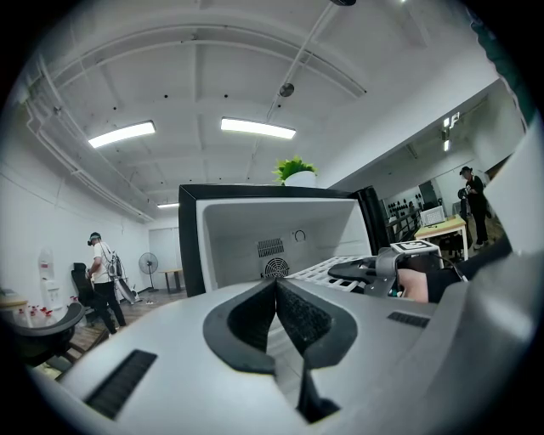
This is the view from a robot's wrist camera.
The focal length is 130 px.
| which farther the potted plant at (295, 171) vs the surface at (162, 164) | The surface at (162, 164) |
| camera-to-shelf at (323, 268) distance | 11 inches |
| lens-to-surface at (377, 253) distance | 11 inches |
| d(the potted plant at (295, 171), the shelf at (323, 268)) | 11 inches |
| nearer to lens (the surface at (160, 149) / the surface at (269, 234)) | The surface at (269, 234) |
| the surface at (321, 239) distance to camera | 17 inches |
